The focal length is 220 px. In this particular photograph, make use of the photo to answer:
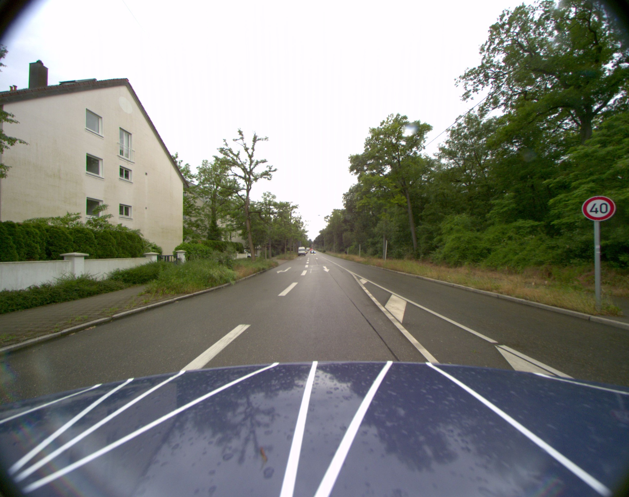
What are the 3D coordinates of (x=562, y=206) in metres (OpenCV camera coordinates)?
(11.72, -2.11, 10.48)

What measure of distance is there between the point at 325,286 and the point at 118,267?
30.4 feet

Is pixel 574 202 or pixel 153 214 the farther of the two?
pixel 153 214

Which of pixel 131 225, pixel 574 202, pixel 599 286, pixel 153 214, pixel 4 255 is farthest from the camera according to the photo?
pixel 153 214

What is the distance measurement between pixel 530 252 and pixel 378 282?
9.67 metres

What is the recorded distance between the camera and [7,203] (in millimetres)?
10080

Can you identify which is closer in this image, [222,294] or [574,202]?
[222,294]

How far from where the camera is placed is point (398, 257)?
30928 mm

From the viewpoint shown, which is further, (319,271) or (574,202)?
(319,271)

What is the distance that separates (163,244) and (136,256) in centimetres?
910

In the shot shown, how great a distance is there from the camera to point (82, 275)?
323 inches

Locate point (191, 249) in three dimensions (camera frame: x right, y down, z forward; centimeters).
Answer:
(-851, -10, 1518)

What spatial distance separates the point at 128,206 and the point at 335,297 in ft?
55.9

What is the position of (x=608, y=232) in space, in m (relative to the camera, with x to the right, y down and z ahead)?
(12.29, -0.77, 9.28)

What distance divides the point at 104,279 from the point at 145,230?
975 centimetres

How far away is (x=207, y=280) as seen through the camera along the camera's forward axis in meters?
9.09

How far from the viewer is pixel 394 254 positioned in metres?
31.9

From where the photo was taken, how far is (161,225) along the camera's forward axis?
1877 cm

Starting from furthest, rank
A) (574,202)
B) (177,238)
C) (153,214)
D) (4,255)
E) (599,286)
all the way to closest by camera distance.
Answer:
1. (177,238)
2. (153,214)
3. (574,202)
4. (599,286)
5. (4,255)

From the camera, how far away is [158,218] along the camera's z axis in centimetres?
1852

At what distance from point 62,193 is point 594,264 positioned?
27396 millimetres

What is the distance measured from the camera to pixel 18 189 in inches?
411

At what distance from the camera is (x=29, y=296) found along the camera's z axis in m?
6.20
